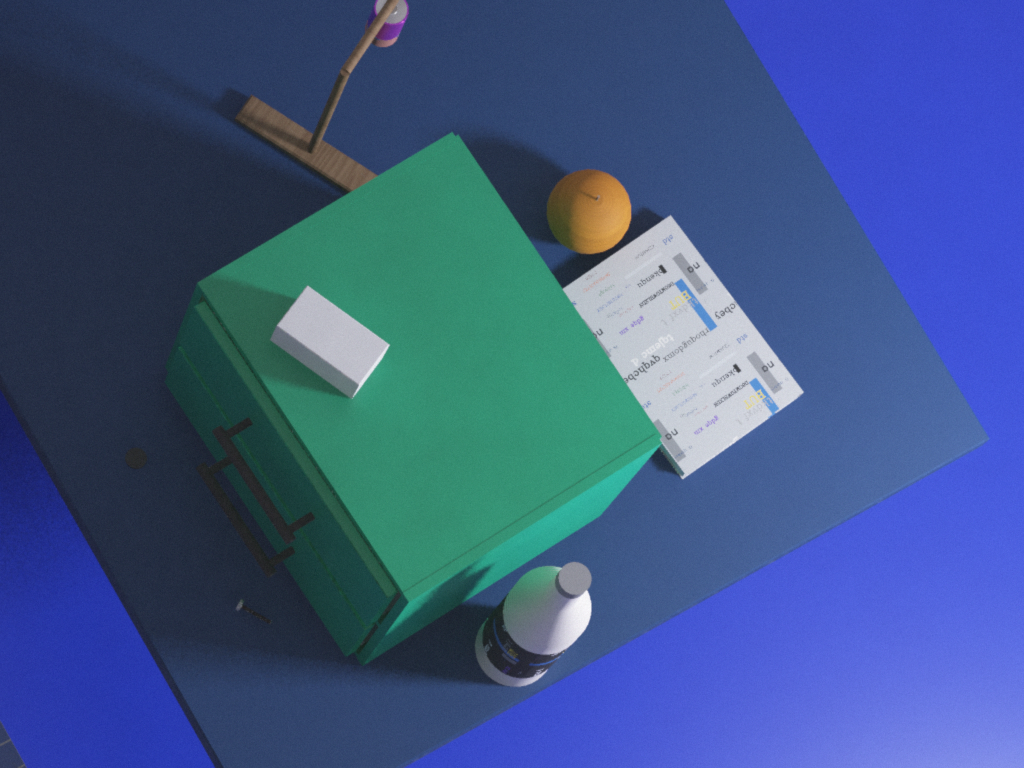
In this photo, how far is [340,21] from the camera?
13.819 feet

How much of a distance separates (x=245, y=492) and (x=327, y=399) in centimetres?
24.7

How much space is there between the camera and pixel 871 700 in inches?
188.25

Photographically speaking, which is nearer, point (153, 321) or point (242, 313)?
point (242, 313)

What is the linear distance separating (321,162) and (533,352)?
409 mm

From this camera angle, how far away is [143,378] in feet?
13.38

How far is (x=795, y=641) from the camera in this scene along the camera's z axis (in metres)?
4.78

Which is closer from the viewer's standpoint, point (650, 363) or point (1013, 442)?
point (650, 363)

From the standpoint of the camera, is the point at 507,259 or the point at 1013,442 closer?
the point at 507,259

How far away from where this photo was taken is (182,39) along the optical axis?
4.18m

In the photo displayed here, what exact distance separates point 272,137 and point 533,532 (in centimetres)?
53.1

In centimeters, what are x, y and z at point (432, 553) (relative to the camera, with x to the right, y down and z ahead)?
(-7.1, 15.2, 379.0)

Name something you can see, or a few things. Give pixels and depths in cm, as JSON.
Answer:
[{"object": "book", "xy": [682, 345], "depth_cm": 416.8}, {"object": "coin", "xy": [136, 458], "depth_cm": 405.2}]

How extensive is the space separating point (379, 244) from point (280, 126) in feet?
1.12

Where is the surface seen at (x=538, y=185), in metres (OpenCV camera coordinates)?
(0.026, -0.197, 4.204)

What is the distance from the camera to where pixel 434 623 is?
13.334 ft

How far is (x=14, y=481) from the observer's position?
183.80 inches

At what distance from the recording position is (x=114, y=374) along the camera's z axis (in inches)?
160.33
